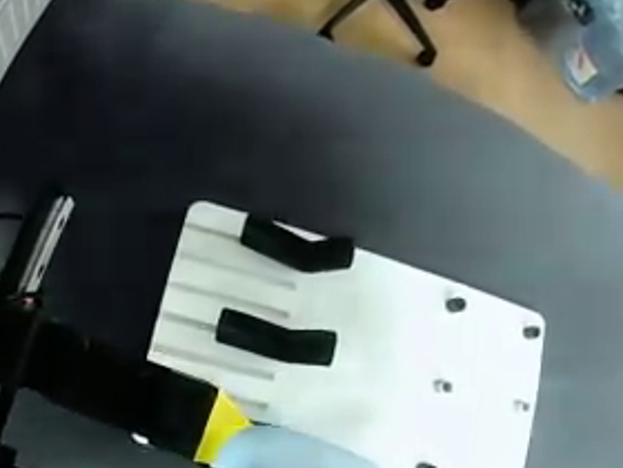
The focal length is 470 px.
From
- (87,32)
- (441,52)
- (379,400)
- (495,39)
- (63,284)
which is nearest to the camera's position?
(63,284)

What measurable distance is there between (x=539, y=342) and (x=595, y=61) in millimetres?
1775

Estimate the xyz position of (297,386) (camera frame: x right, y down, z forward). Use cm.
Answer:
(-0.9, 9.5, 28.5)

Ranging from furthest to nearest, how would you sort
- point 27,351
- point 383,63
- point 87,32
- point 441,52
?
point 441,52, point 383,63, point 87,32, point 27,351

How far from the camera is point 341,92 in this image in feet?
1.25

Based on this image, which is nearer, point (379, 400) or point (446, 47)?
point (379, 400)

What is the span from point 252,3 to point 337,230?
4.214 ft

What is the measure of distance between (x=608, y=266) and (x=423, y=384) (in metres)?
0.27

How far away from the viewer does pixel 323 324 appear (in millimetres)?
303

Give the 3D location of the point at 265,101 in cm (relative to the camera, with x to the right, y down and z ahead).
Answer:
(-3.3, -10.4, 35.5)

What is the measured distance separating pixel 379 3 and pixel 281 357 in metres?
1.57

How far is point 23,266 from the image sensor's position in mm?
110

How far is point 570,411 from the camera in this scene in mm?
356

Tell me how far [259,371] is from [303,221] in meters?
0.11

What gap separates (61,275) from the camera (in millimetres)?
271

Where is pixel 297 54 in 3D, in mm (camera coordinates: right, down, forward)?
(-9, -153, 381)

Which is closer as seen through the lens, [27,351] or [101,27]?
[27,351]

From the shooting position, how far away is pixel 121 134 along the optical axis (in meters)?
0.31

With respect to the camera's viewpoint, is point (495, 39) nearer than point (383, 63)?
No

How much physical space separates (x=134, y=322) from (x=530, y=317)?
0.31 m

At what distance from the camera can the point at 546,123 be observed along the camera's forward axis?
5.272 ft

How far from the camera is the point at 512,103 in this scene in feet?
5.16

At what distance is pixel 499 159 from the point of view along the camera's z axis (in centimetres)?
41.2
